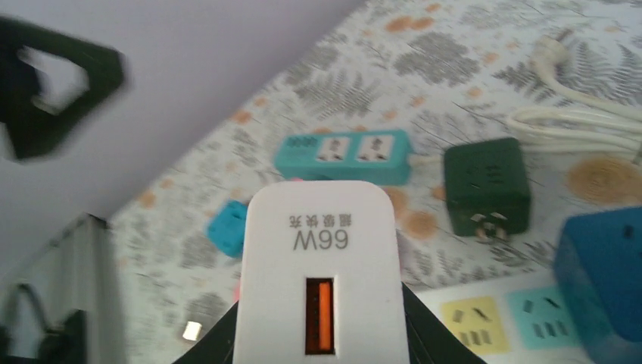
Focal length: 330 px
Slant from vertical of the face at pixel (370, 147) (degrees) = 89
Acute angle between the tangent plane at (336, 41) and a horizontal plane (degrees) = 0
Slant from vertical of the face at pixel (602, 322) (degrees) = 2
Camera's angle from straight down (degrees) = 45
